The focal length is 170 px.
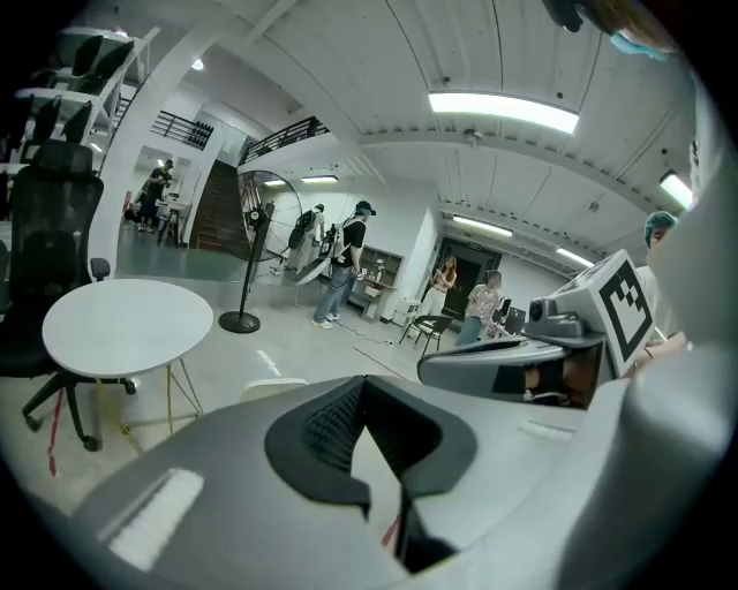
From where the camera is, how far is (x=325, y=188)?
13.035 feet

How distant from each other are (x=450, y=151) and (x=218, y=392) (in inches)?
132.94

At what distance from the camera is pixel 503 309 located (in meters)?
2.796

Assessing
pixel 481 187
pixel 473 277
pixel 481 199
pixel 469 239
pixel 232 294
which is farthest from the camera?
pixel 473 277

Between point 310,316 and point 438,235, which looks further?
point 438,235

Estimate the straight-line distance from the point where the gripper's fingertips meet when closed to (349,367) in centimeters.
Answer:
157.5

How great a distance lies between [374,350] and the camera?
6.603 ft

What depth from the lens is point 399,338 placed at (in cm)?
268.3

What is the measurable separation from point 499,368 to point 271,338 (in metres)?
1.743

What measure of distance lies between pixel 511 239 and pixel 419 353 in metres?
3.789

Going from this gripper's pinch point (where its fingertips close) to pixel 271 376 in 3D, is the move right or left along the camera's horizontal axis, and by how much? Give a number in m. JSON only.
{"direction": "left", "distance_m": 0.665}

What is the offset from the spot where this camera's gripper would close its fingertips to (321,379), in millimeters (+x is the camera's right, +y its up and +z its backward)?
(-348, -614, -1133)

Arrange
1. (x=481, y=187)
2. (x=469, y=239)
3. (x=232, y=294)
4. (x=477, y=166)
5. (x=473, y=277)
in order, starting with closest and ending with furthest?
(x=232, y=294) → (x=477, y=166) → (x=481, y=187) → (x=469, y=239) → (x=473, y=277)

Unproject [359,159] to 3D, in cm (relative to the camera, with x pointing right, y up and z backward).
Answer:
(-11.5, 252.9, -281.0)

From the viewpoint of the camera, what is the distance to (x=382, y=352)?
6.769 ft

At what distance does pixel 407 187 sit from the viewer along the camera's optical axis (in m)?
3.042

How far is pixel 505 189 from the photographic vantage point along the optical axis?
205.5 centimetres

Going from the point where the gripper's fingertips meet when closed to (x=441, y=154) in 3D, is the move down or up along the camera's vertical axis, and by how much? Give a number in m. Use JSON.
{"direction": "up", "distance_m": 2.033}

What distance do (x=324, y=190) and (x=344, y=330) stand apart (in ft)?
11.831

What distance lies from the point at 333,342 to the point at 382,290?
4.265 feet

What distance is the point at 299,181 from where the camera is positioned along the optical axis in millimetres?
4425

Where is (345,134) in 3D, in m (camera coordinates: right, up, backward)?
(-0.279, 2.234, -1.928)

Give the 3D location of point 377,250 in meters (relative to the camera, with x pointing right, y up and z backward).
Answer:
(0.230, 0.806, -3.206)

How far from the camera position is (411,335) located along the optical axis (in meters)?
2.954

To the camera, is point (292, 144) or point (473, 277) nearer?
point (292, 144)

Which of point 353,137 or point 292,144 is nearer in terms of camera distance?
point 353,137

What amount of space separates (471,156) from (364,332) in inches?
112.94
